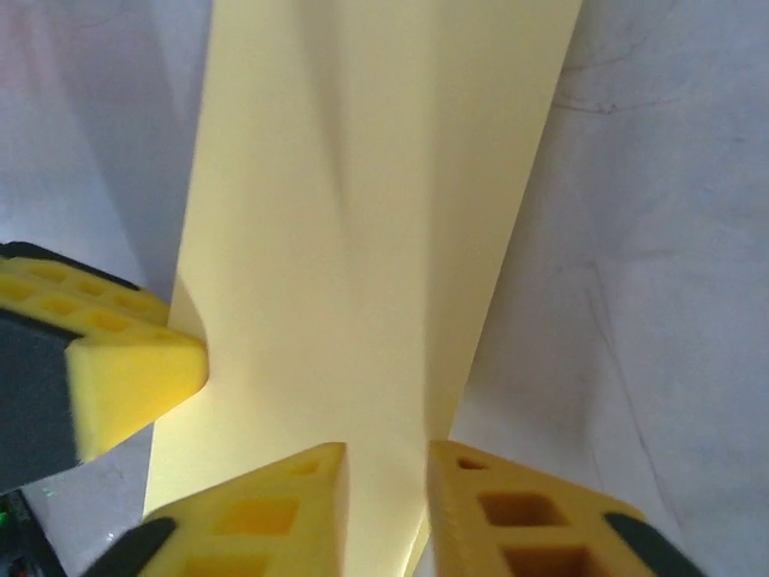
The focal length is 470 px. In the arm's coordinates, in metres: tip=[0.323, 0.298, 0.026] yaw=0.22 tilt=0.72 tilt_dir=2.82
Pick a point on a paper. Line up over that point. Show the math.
Paper: pixel (369, 132)
Spot straight below the gripper: (425, 442)
Error right in the image ≈ -0.012 m
Error up in the image ≈ 0.067 m
Image right, in the arm's axes = (cos(yaw), sin(yaw)) = (cos(0.22), sin(0.22)) = (0.976, 0.218)
Image up, in the arm's axes = (-sin(yaw), cos(yaw)) = (-0.218, 0.976)
Move = error right × image right + error up × image up = -0.012 × (0.976, 0.218) + 0.067 × (-0.218, 0.976) = (-0.026, 0.063) m
New position = tip + move = (0.323, 0.298) + (-0.026, 0.063) = (0.297, 0.361) m
Length of the move = √((-0.026)² + 0.063²) = 0.068 m
Lined up before the move (within 0.02 m)? 0.068 ≥ 0.02, so no
